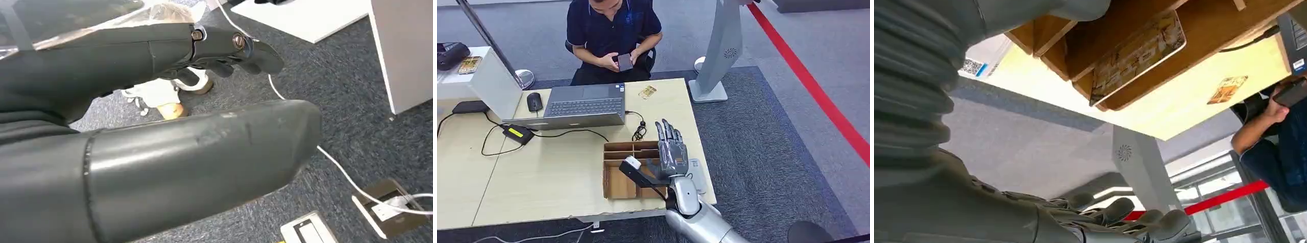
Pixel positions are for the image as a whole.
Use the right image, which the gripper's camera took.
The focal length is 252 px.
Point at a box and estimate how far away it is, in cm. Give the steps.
Location: (1137, 56)
Opposite edges: (1093, 82), (1180, 24)
Apparent size = √((1180 − 1093)² + (82 − 24)²) = 105 px
Real size ≈ 5.5 cm
Depth = focal length × real size / apparent size = 252 × 5.5 / 105 = 13.2 cm
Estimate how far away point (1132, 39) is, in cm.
13.9
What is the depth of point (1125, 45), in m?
0.14
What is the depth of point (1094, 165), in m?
2.71
